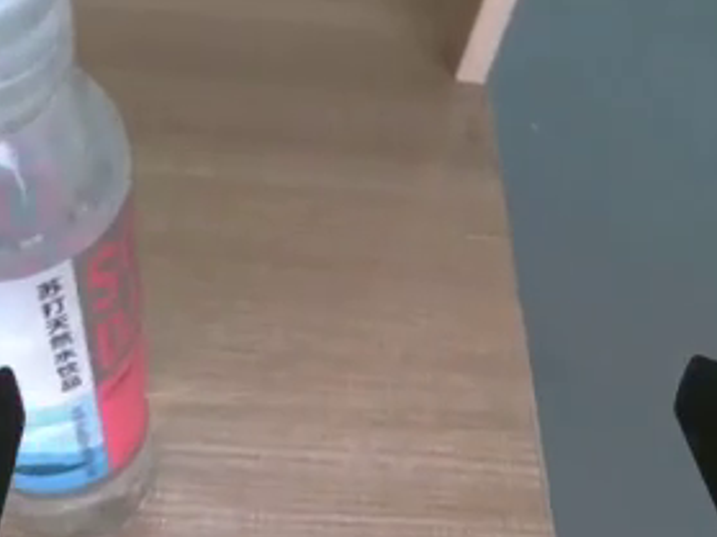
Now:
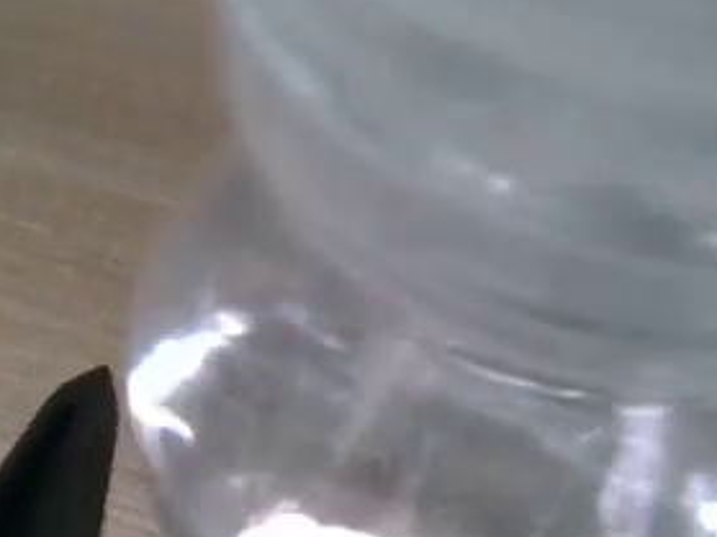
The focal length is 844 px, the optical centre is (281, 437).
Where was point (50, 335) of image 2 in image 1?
out of view
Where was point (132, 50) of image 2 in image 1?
out of view
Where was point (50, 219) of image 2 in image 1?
out of view
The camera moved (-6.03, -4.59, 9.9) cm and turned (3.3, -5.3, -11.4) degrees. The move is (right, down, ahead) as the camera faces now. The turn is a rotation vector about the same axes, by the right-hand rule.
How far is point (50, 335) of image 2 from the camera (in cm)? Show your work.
Same point in image 1: out of view, so can't triangulate
Estimated depth ≈ 22.3 cm
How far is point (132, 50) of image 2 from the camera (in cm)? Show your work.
Same point in image 1: out of view, so can't triangulate
Estimated depth ≈ 26.8 cm
